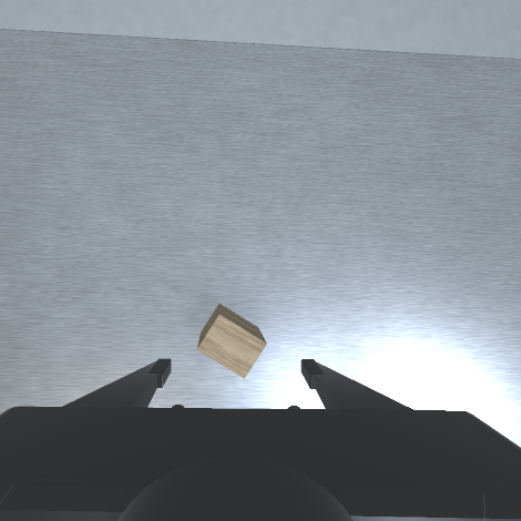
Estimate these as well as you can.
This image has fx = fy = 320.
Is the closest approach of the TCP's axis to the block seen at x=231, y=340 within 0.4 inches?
nope
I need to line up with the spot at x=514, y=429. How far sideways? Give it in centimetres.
31 centimetres to the right, approximately.
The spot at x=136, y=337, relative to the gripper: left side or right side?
Should be left.
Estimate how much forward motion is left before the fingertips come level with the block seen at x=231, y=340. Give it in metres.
0.11 metres forward.
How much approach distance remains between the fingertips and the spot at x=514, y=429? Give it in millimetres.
Still 189 millimetres.
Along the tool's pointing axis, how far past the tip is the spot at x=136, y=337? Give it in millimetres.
167 millimetres along the approach axis.
